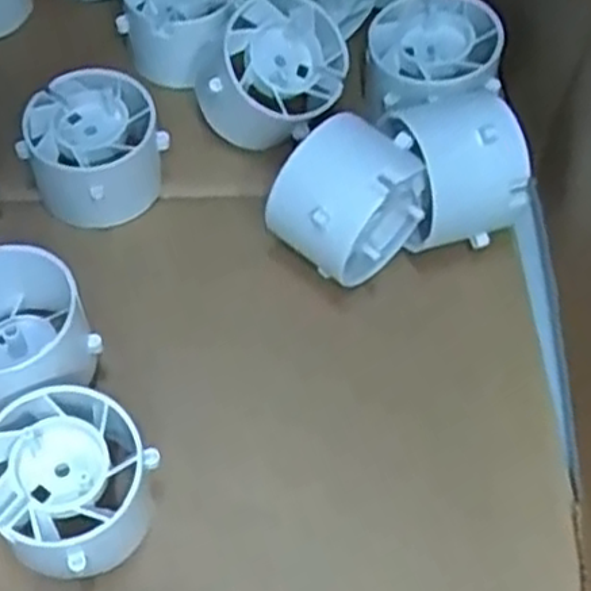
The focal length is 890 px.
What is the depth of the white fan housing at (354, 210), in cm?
30.5
